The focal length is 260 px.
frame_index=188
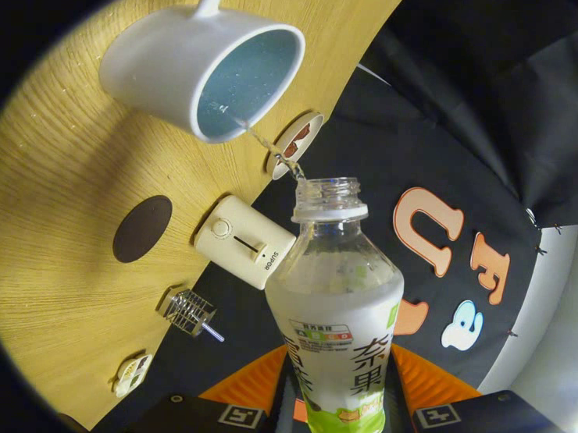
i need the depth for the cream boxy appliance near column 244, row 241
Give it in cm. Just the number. 40.9
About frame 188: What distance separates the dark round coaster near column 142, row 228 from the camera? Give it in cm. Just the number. 26.2
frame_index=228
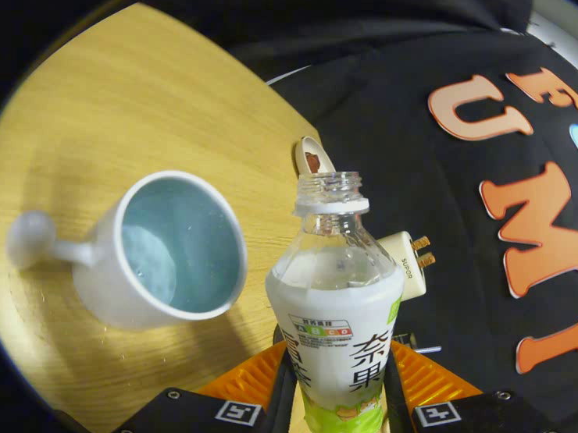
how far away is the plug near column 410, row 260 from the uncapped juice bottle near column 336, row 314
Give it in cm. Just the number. 30.8
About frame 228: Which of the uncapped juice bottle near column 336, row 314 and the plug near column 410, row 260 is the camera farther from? plug
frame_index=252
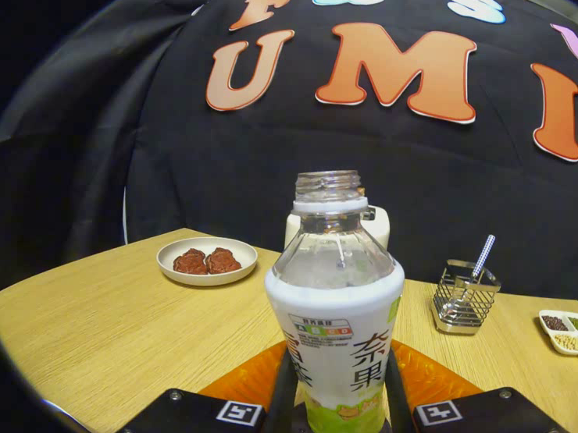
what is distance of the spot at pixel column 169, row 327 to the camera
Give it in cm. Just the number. 26.5
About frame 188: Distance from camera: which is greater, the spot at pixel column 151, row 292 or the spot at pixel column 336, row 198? spot at pixel column 151, row 292
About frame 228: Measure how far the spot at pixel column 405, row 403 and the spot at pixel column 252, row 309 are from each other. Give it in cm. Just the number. 20.6
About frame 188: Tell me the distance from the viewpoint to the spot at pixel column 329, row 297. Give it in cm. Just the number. 8.0
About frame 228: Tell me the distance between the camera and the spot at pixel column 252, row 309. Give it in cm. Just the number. 25.0
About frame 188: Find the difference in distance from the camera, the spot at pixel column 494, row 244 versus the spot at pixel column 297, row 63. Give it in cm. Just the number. 71.8
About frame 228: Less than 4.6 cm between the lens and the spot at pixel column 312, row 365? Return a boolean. false
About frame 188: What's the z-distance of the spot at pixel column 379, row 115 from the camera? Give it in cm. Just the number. 84.4
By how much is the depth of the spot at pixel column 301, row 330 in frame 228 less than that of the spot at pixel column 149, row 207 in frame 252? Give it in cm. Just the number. 74.3
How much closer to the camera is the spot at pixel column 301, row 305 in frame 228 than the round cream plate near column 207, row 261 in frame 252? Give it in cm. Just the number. 35.5
